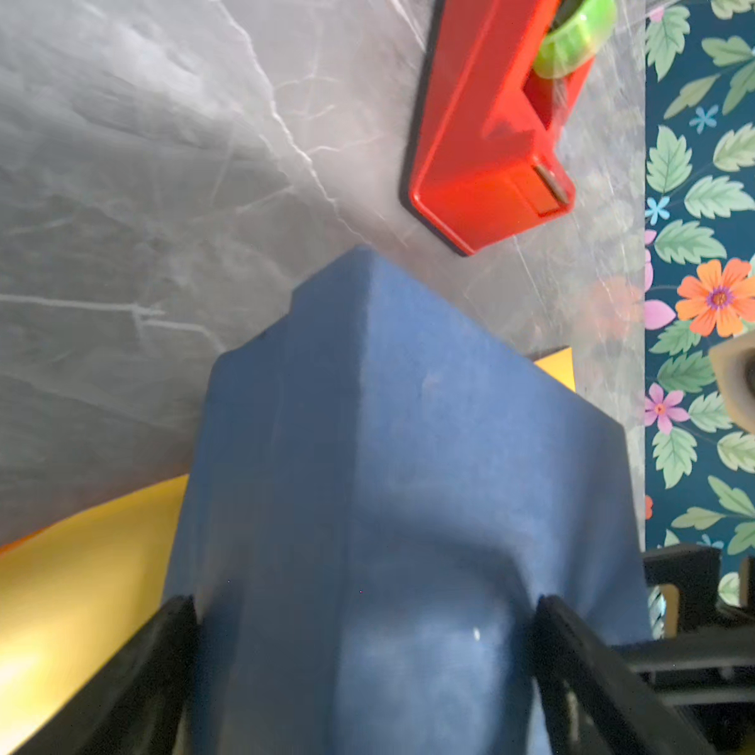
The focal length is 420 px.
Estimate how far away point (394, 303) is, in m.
0.08
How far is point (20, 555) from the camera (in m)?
0.11
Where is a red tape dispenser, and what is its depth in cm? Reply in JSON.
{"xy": [489, 184], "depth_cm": 19.4}
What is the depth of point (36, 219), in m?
0.11
